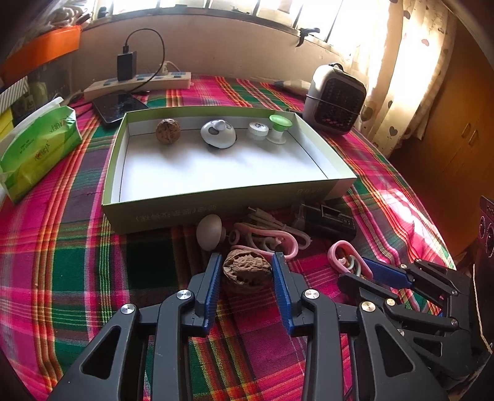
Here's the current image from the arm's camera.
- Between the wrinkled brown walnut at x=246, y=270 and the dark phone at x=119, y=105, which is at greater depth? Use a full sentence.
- Between the wrinkled brown walnut at x=246, y=270 and the dark phone at x=119, y=105, the object deeper in the scene is the dark phone.
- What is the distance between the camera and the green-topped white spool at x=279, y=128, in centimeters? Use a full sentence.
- From the viewpoint of this photo, the green-topped white spool at x=279, y=128 is 23.4 cm away.
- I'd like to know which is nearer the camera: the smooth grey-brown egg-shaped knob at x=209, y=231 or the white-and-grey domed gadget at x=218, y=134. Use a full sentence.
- Of the two, the smooth grey-brown egg-shaped knob at x=209, y=231 and the white-and-grey domed gadget at x=218, y=134, the one nearest the camera is the smooth grey-brown egg-shaped knob.
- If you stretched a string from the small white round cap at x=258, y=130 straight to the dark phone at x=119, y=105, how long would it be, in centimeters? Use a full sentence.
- A straight line from the small white round cap at x=258, y=130 to the dark phone at x=119, y=105 would be 23.8 cm long.
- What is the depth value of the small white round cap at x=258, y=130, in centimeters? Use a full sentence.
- The small white round cap at x=258, y=130 is at a depth of 22.4 cm.
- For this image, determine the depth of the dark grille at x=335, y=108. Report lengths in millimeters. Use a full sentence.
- The dark grille at x=335, y=108 lies at roughly 289 mm from the camera.
